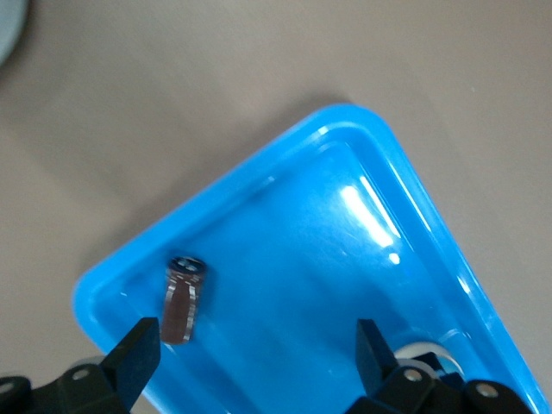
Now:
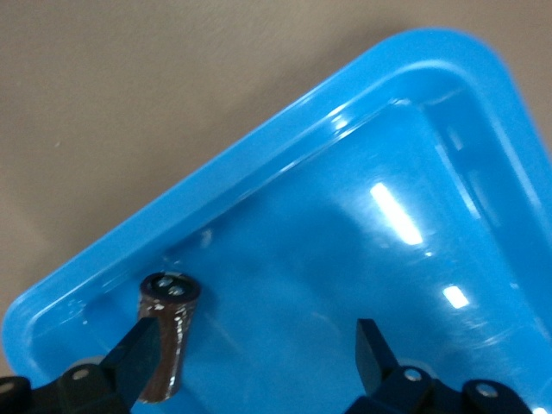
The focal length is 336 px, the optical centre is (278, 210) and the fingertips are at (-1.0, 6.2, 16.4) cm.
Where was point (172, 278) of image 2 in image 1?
[187, 260]
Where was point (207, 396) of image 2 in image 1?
[213, 346]
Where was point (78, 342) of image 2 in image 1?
[120, 308]
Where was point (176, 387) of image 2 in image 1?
[191, 333]
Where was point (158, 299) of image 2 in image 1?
[179, 272]
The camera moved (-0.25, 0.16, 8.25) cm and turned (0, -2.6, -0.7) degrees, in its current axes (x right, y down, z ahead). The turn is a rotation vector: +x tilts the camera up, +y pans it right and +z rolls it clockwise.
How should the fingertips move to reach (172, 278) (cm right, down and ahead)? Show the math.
Match in image 1: (187, 260)
Lens distortion: small
With the camera's turn undone = (187, 260) rotated by (0, 2.6, 0.7) degrees = (203, 258)
Shift in x = 203 − 172 = 31 px
Pixels from centre = 203 − 278 = -75 px
Depth = (focal length × move right − pixels from centre × move ahead) / shift = (336 × (-0.25) − (-75) × 8.25) / 31 = (-84 − (-618.75)) / 31 = 534.75 / 31 = 17.2 cm
Right of the camera = (x − centre x) × depth / focal length = (172 − 278) × 17.2 / 336 = -5.4 cm
Down from the camera = (y − centre y) × depth / focal length = (278 − 210) × 17.2 / 336 = 3.5 cm
Offset = (right, down, depth) − fingertips = (-5.4, 3.5, 17.2) − (-1.0, 6.2, 16.4) = (-4.4, -2.7, 0.8) cm
Between the fingers? no
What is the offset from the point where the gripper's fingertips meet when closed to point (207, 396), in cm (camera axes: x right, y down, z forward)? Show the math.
Match in image 1: (213, 346)
Lens distortion: small
With the camera's turn undone = (213, 346) rotated by (0, 2.6, 0.7) degrees = (227, 344)
Shift in y = 344 − 396 = -52 px
Pixels from centre = 344 − 210 = 134 px
Depth = (focal length × move down − pixels from centre × move ahead) / shift = (336 × 0.16 − 134 × 8.25) / (-52) = (53.76 − 1105.5) / (-52) = -1051.74 / (-52) = 20.2 cm
Right of the camera = (x − centre x) × depth / focal length = (207 − 278) × 20.2 / 336 = -4.3 cm
Down from the camera = (y − centre y) × depth / focal length = (396 − 210) × 20.2 / 336 = 11.2 cm
Offset = (right, down, depth) − fingertips = (-4.3, 11.2, 20.2) − (-1.0, 6.2, 16.4) = (-3.3, 5.0, 3.8) cm
Between the fingers? no
